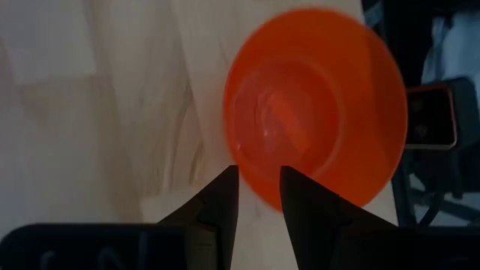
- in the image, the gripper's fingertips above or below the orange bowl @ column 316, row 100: Below.
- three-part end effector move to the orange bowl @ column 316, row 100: Right by 4.3 cm, up by 2.1 cm and forward by 7.7 cm.
